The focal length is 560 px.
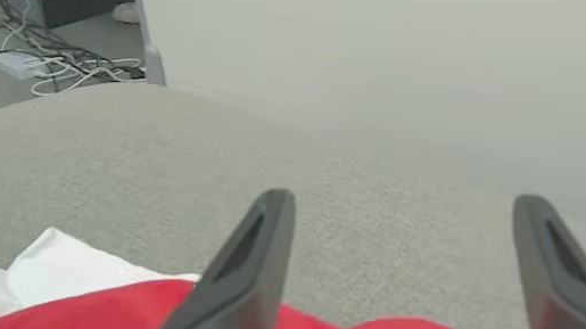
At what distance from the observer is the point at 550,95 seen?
1.909ft

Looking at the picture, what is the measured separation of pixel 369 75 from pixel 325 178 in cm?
39.5

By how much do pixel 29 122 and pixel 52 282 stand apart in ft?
0.889

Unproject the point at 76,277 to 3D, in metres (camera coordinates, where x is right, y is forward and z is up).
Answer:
(-0.110, 0.312, -0.058)

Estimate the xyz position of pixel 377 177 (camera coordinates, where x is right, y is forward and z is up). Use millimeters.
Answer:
(62, 409, -9)

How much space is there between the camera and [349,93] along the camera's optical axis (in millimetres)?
807

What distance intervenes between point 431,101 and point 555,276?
2.133 feet

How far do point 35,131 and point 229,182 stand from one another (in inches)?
8.10

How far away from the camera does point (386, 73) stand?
0.743 m

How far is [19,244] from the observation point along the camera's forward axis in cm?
35.4

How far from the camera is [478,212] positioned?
35.7 cm

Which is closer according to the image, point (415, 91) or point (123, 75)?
point (415, 91)

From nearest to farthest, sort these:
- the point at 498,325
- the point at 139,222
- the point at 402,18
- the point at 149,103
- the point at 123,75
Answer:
the point at 498,325, the point at 139,222, the point at 149,103, the point at 402,18, the point at 123,75

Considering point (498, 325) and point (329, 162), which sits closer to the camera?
point (498, 325)

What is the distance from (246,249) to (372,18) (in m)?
0.674

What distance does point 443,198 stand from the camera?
377 millimetres

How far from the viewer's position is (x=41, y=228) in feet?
1.206

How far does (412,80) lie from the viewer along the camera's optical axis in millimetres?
715

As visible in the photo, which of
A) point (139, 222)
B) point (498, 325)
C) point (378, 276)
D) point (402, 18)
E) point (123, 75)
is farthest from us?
point (123, 75)

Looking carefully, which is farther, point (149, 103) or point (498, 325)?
point (149, 103)

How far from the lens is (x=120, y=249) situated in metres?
0.339

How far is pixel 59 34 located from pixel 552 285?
7.162 ft

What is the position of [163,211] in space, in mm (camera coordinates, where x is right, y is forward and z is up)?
(-80, 372, -29)
